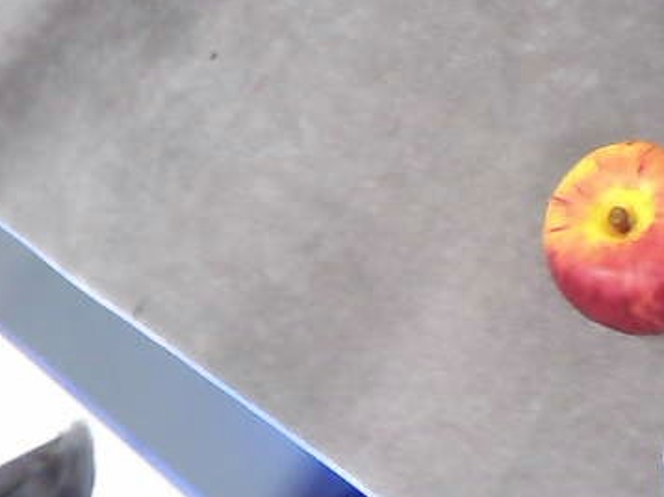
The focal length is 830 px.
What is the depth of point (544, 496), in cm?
34.3
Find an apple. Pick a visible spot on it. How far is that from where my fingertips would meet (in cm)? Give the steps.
Where the fingertips would meet: pixel (386, 449), depth ≈ 13.4 cm
Apple: pixel (637, 236), depth ≈ 30.3 cm
Ahead = object depth − fingertip depth = 30.3 − 13.4 = 16.9 cm
Right of the fingertips ≈ 9.1 cm
Down from the fingertips ≈ -4.5 cm
Distance = √(ahead² + right² + down²) = √(16.9² + 9.1² + (-4.5)²) = 19.7 cm
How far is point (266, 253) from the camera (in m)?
0.435
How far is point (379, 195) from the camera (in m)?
0.421
